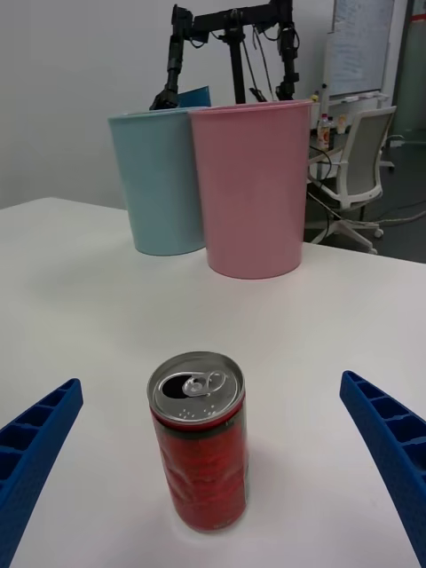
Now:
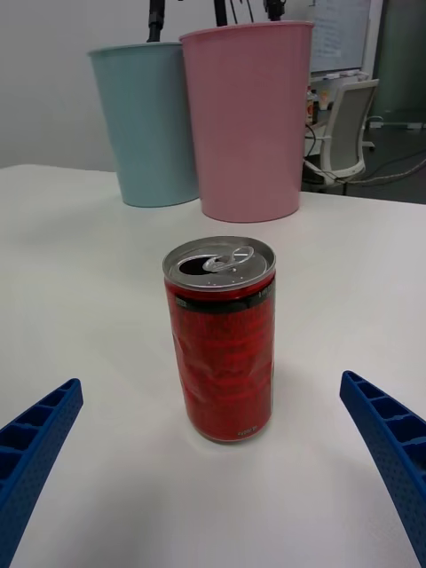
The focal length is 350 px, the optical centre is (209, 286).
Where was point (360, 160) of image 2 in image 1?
[377, 184]
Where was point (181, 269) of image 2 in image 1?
[164, 389]
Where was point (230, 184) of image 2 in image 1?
[233, 243]
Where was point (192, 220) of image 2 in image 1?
[197, 273]
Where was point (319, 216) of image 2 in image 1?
[319, 275]
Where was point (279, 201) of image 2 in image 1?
[280, 259]
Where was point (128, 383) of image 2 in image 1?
[123, 459]
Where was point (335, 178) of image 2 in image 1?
[351, 203]
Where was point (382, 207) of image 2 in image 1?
[382, 265]
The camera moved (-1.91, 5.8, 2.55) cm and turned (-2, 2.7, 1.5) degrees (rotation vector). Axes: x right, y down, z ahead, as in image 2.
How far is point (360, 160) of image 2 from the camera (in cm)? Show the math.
Same point in image 1: (377, 184)
Lens distortion: small
Corrected for the turn = (377, 184) rotated by (2, -2.7, -1.5) degrees = (356, 169)
Disparity in y = 169 - 160 = 9 px, too small to triangulate
Estimated depth ≈ 245.6 cm
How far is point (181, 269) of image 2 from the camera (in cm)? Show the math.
Same point in image 1: (164, 389)
Lens distortion: small
Corrected for the turn = (164, 389) rotated by (2, -2.7, -1.5) degrees = (150, 378)
Disparity in y = 378 - 269 = 109 px
Pixels from centre = 378 - 286 = 92 px
Depth = (focal length · move down - pixels from centre · move ahead) / disparity = (350 · 5.8 - 92 · 2.55) / 109 = (2030 - 234.6) / 109 = 1795.4 / 109 = 16.5 cm
